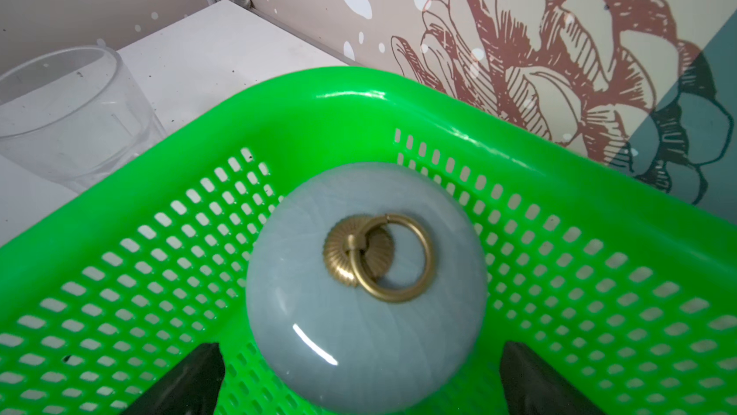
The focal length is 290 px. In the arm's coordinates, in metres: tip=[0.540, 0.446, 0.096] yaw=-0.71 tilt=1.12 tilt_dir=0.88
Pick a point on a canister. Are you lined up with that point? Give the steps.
Canister: at (365, 288)
Where the gripper would land if lowered straight down: (359, 357)
Gap right in the picture ≈ 0.002 m
Gap up in the picture ≈ 0.010 m
Picture right, in the arm's axes = (cos(yaw), sin(yaw)) = (cos(-0.71), sin(-0.71)) = (0.758, -0.652)
Picture up, in the arm's axes = (-sin(yaw), cos(yaw)) = (0.652, 0.758)
Move = gap right × picture right + gap up × picture up = 0.002 × (0.758, -0.652) + 0.010 × (0.652, 0.758) = (0.008, 0.006) m
New position = tip + move = (0.540, 0.446) + (0.008, 0.006) = (0.548, 0.452) m
Length of the move = √(0.008² + 0.006²) = 0.010 m
Lined up (within 0.02 m)? 0.010 < 0.02, so yes
